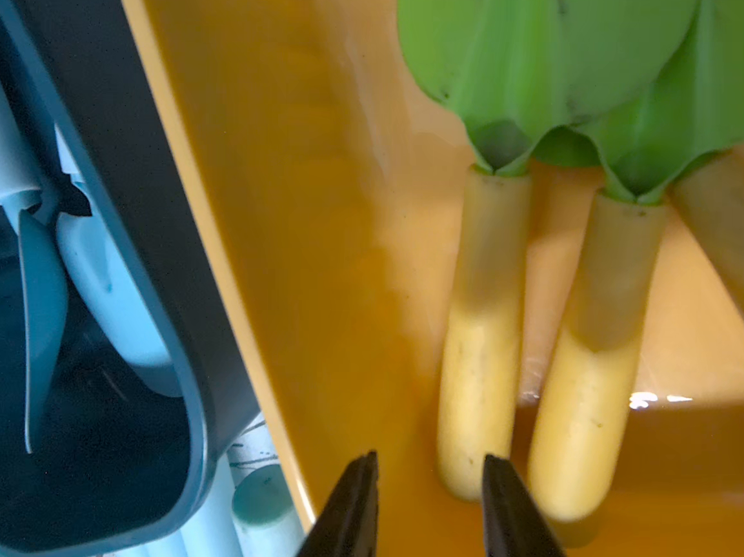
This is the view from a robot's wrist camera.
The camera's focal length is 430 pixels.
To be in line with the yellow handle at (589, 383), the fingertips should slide 4 cm right.
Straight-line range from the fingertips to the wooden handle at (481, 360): 3 cm.
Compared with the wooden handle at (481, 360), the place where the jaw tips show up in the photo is lower.
